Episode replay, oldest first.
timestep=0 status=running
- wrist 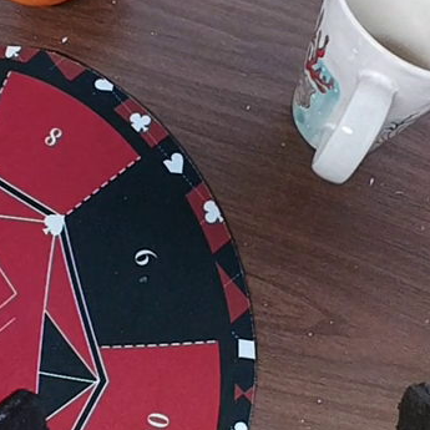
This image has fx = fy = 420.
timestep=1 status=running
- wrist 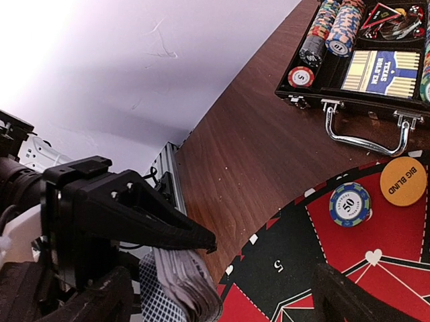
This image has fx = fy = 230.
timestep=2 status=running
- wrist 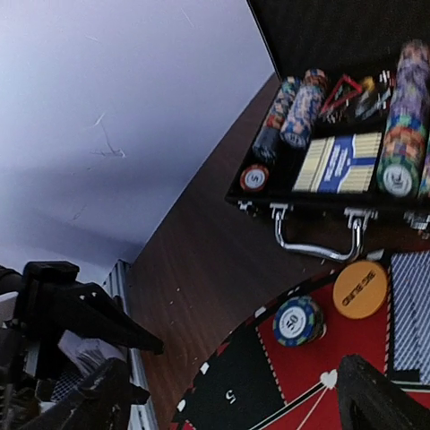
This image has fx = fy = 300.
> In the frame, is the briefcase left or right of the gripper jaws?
Right.
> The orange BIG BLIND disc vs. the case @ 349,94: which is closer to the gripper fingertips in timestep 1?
The orange BIG BLIND disc.
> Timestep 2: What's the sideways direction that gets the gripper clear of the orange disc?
Left.
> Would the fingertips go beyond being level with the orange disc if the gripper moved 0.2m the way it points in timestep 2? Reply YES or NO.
YES.
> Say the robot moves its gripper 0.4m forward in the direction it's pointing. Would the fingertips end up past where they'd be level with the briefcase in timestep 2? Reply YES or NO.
YES.
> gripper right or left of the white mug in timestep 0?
Left.
